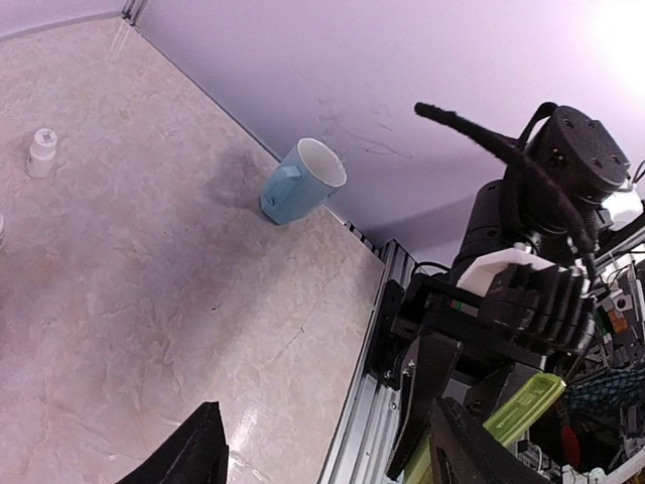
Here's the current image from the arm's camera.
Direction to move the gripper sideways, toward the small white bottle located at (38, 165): left.
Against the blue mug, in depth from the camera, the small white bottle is closer.
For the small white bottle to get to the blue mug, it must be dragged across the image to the right.
